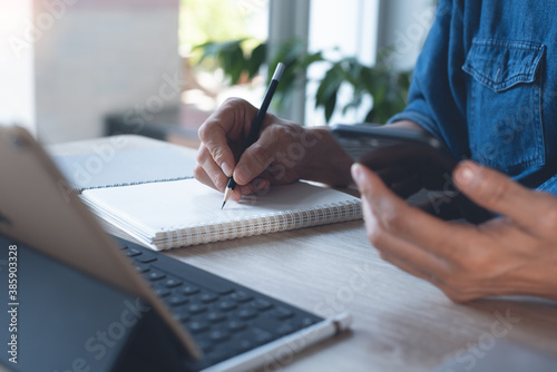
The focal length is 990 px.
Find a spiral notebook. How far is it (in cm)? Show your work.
Position in the image: (206, 216)
Edge pixels: (95, 212), (360, 209)
Size in the image = sqrt((360 - 95)**2 + (212 - 209)**2) = 265 px
Real size ~ 22.8 cm
Distance = focal length * real size / size in the image = 990 * 22.8 / 265 = 85.2 cm
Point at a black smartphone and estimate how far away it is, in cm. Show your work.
Position in the image: (410, 165)
Edge pixels: (335, 125), (492, 216)
Size in the image = sqrt((492 - 335)**2 + (216 - 125)**2) = 181 px
Real size ~ 12.4 cm
Distance = focal length * real size / size in the image = 990 * 12.4 / 181 = 67.8 cm
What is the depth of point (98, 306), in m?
0.634
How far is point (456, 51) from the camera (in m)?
1.078
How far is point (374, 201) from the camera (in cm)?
67.9
